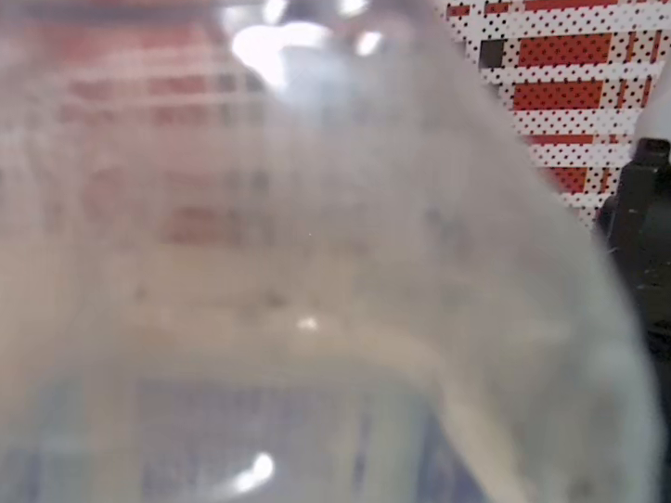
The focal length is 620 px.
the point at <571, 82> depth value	60 centimetres.
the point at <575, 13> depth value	59 centimetres.
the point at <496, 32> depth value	60 centimetres.
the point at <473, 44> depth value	61 centimetres.
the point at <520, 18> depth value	59 centimetres.
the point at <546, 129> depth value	62 centimetres.
